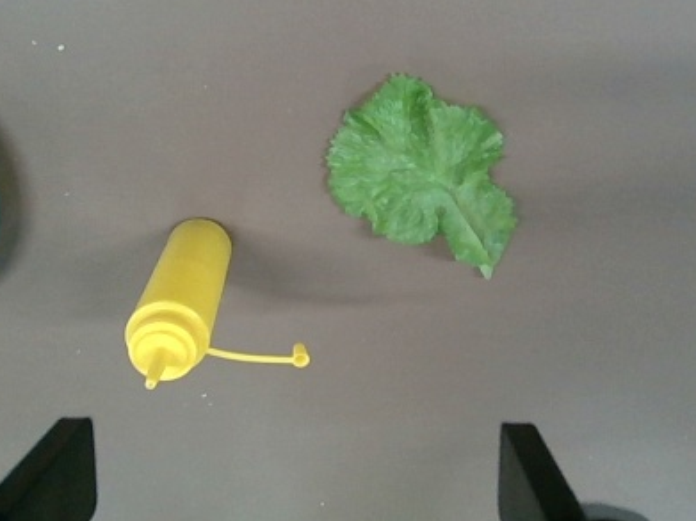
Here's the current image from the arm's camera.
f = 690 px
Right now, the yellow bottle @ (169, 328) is 9.1 in from the gripper tips.
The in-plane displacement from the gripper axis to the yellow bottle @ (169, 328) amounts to 3.4 in to the left and 1.6 in down.
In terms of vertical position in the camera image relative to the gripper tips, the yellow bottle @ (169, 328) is further up.
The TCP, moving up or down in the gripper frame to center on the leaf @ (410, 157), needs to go 1.7 in up.
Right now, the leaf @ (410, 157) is 13.5 in from the gripper tips.
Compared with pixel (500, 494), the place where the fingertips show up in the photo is higher.
